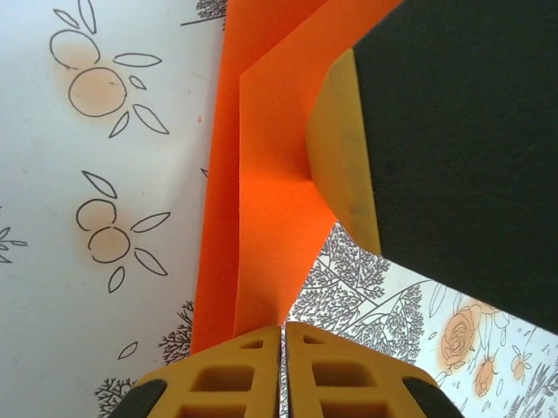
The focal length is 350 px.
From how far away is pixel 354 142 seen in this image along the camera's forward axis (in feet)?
0.20

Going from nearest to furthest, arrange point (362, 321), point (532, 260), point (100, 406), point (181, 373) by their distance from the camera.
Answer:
point (532, 260) → point (181, 373) → point (100, 406) → point (362, 321)

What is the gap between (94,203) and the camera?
0.278ft

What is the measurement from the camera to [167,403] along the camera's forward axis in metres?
0.06

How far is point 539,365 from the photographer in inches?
8.75

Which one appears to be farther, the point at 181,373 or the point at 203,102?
the point at 203,102

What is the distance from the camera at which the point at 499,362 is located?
19.5 cm

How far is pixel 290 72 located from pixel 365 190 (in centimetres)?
4.7

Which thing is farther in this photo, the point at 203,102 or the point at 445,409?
the point at 203,102

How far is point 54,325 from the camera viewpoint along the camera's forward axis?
3.24 inches

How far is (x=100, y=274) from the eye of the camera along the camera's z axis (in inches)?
3.41

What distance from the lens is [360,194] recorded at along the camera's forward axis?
0.206ft

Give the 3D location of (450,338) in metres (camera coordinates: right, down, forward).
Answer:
(0.082, 0.062, 0.168)

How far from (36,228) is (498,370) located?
22.8 cm

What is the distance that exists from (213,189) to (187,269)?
0.02 metres

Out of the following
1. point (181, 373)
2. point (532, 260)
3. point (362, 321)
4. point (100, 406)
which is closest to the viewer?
point (532, 260)

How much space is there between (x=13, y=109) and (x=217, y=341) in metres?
0.08

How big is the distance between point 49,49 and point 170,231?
5.0 cm

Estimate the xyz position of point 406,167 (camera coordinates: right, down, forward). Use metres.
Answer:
(0.020, -0.006, 0.055)

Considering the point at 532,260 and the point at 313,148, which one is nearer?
the point at 532,260

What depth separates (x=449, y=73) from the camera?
0.153ft

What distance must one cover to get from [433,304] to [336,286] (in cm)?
6.0

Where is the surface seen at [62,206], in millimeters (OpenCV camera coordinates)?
(-50, -1, 81)
